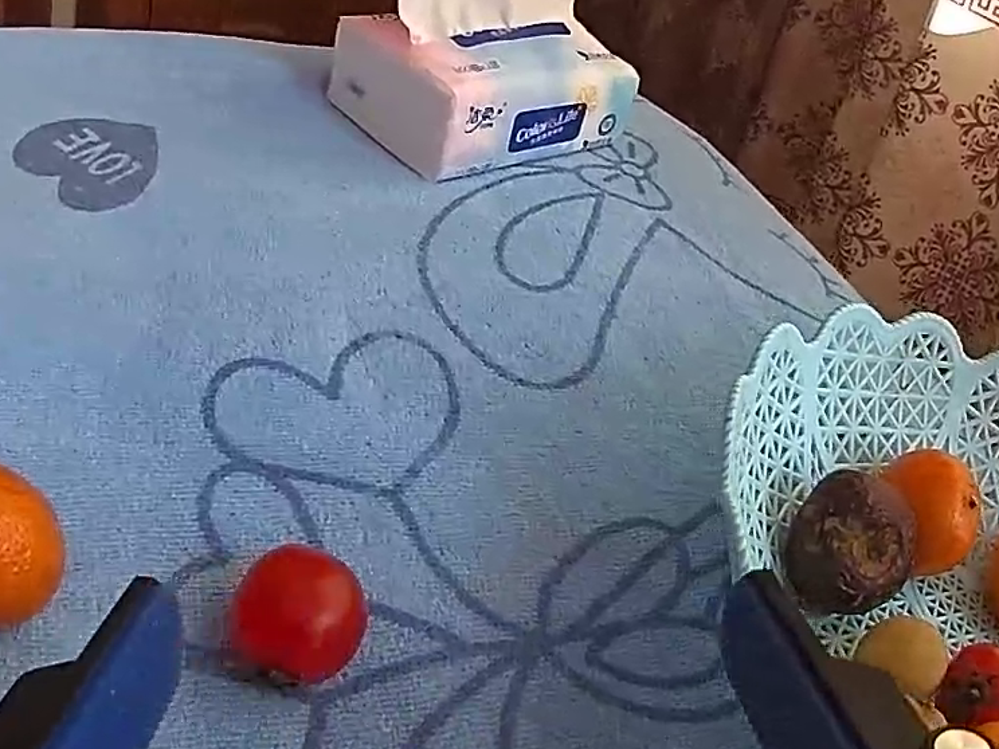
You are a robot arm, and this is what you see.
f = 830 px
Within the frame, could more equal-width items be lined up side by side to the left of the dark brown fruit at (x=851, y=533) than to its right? Yes.
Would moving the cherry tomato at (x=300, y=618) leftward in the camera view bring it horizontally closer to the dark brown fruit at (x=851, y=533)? No.
